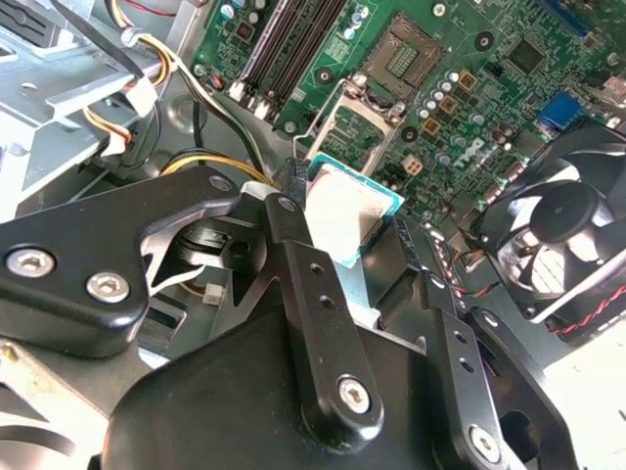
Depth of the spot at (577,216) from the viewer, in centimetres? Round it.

about 19 centimetres

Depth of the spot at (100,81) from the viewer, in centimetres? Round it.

about 18 centimetres

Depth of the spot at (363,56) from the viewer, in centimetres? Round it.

about 26 centimetres

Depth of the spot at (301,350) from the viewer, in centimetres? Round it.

about 7 centimetres

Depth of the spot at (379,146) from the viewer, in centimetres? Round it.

about 28 centimetres

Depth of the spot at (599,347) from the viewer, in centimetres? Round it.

about 18 centimetres

